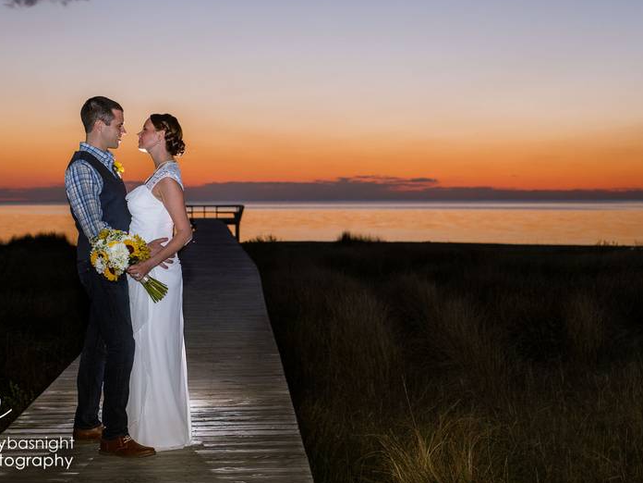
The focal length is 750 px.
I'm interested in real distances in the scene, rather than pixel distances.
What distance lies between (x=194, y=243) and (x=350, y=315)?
11.7 metres

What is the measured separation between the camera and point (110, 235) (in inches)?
158

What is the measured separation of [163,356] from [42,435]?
3.54ft

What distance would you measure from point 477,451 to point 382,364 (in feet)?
9.60

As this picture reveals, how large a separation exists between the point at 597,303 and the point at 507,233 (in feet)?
113

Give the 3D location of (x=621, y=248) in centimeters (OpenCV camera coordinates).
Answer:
(1112, 26, 2787)

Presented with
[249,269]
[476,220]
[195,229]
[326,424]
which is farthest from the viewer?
[476,220]

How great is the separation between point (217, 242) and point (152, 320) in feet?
54.8

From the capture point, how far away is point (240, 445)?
15.5 ft

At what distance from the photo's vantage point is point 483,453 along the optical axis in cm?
564

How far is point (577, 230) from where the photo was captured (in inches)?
1922

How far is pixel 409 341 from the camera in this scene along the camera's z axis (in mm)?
10394

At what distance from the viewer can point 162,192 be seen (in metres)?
4.34

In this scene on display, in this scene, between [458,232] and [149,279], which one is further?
[458,232]

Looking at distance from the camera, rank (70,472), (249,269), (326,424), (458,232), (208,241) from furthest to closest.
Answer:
1. (458,232)
2. (208,241)
3. (249,269)
4. (326,424)
5. (70,472)

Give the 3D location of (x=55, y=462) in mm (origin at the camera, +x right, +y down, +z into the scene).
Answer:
(-1556, 1290, 4394)

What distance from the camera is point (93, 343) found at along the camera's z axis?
450 cm

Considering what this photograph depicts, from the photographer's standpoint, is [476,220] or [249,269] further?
[476,220]

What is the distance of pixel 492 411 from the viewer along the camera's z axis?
7335 millimetres

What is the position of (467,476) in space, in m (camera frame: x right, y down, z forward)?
(0.91, 1.47, 4.72)

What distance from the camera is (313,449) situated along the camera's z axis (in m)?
5.81

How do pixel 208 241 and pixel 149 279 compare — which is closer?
pixel 149 279

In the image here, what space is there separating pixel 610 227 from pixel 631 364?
49156 mm
